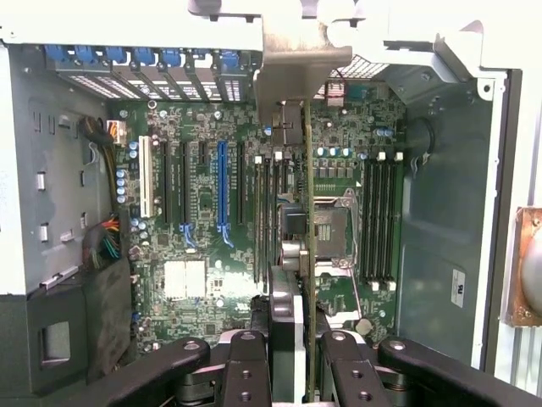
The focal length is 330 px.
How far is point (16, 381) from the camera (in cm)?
22.7
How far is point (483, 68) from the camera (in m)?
0.228
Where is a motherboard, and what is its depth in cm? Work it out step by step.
Pixel: (206, 184)
Edges: (131, 228), (399, 210)
Span in the image = √((399 − 131)² + (228 − 210)²) = 269 px
Physical span ≈ 30.3 cm
Depth = focal length × physical span ÷ span in the image = 330 × 30.3 ÷ 269 = 37.2 cm
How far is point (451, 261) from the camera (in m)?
0.287
